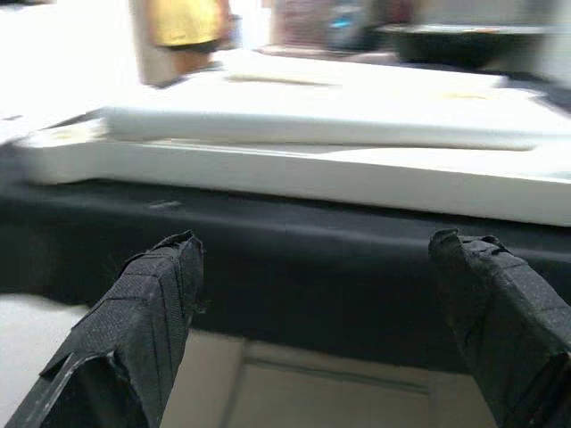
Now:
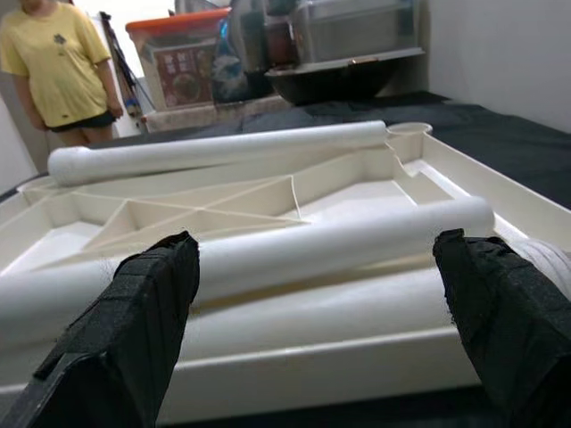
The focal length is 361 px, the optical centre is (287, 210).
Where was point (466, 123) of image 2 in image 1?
[568, 96]
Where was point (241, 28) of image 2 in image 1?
out of view
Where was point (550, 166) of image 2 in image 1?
out of view
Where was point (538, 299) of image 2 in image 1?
on the gripper
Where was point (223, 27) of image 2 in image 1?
out of view
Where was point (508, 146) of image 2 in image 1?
out of view
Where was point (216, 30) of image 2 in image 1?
out of view
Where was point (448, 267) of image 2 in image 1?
on the gripper
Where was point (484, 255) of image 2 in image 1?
on the gripper
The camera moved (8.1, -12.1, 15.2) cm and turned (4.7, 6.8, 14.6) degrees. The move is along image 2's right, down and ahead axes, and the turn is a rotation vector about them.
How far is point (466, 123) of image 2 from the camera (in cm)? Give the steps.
Same point in image 1: (568, 96)
Lens distortion: small
Without the rotation = (568, 96) rotated by (-4.7, -6.8, -14.6) degrees = (469, 80)
Shift in y = 80 − 123 = -43 px
Pixels from centre = 80 − 210 = -130 px
Depth = (focal length × move down − pixels from centre × move ahead) ÷ shift = (361 × (-12.1) − (-130) × 15.2) ÷ (-43) = (-4368.1 − (-1976)) ÷ (-43) = -2392.1 ÷ (-43) = 55.6 cm
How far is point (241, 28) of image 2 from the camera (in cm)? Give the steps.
Same point in image 1: out of view, so can't triangulate
Depth ≈ 113.9 cm
